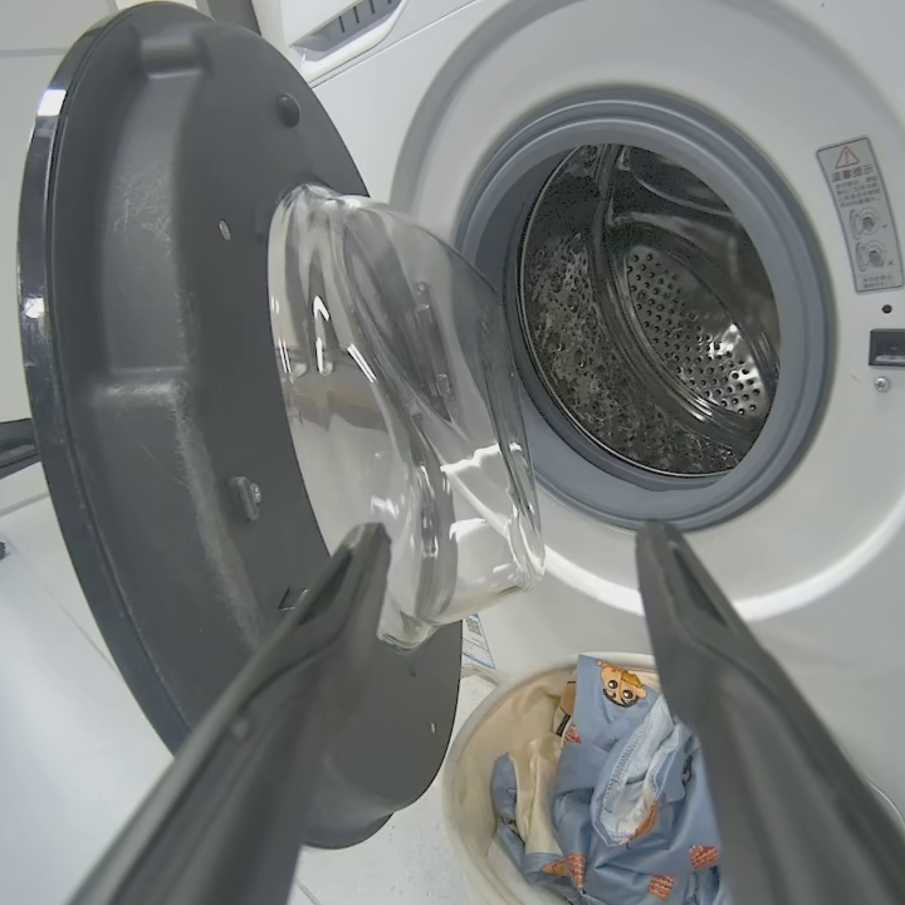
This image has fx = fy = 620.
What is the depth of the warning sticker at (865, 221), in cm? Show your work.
Physical span ~ 8.2 cm
Edge pixels: (843, 143), (885, 288)
Span in the image = sqrt((885 - 843)**2 + (288 - 143)**2) = 151 px
Distance from the camera = focal length * physical span / span in the image = 620 * 8.2 / 151 = 33.7 cm
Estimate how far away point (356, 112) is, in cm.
53.9
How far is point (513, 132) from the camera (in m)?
0.460
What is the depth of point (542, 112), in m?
0.438
